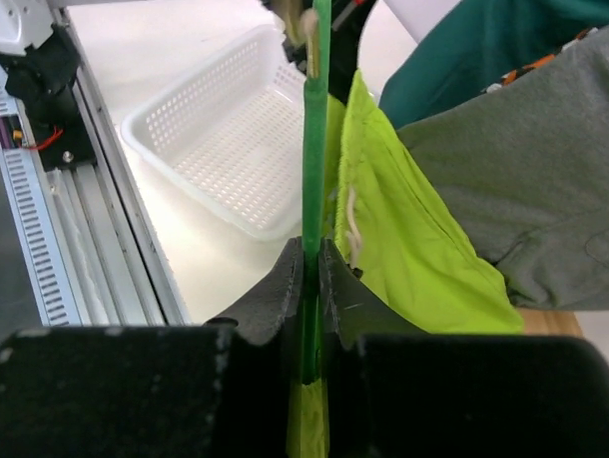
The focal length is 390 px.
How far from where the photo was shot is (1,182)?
1.816 ft

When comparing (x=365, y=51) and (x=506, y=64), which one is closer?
(x=506, y=64)

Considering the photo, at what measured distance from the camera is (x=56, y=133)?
0.573 m

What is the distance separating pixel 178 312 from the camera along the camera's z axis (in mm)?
522

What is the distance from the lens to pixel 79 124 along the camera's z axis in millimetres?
599

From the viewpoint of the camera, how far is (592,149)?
0.273m

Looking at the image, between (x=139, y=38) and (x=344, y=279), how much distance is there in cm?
79.0

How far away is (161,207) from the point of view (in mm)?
588

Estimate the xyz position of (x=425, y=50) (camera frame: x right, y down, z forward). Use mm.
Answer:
(129, -189, 411)

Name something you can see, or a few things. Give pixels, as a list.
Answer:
- lime fabric [408,240]

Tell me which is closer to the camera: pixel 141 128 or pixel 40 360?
pixel 40 360

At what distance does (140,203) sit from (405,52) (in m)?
0.683

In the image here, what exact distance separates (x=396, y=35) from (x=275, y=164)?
50.8cm

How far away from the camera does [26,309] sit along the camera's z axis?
48.1cm

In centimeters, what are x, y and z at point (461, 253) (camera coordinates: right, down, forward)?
(15.8, 2.5, 38.8)

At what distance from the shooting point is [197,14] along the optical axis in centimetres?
80.7

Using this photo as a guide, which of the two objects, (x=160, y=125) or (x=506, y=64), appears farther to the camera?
(x=160, y=125)

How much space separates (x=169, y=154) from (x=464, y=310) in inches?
18.90
